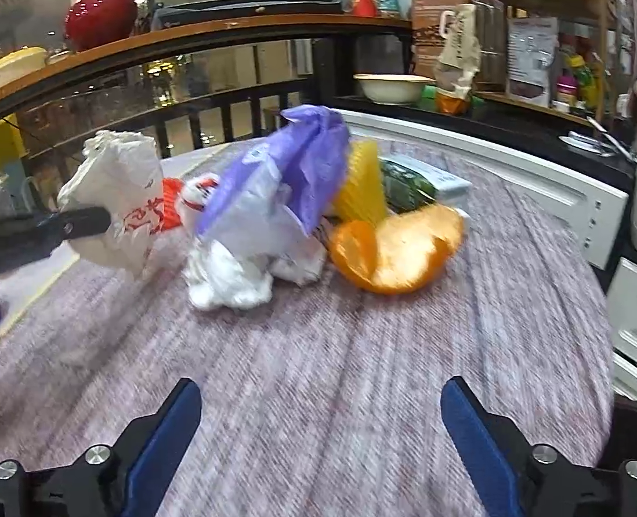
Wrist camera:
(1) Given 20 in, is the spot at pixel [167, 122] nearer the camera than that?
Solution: No.
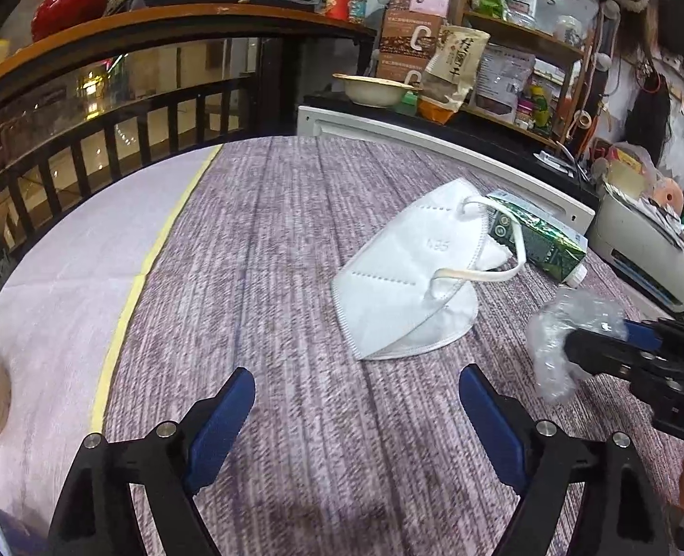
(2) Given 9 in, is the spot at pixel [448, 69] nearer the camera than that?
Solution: No.
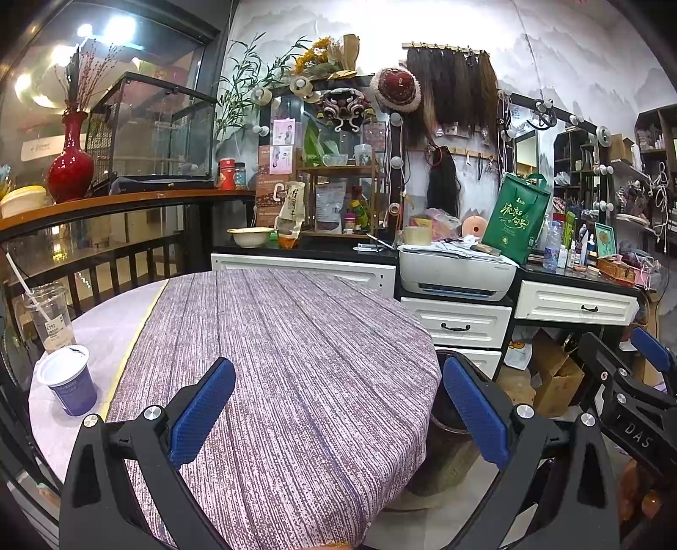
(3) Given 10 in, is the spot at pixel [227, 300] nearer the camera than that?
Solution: No.
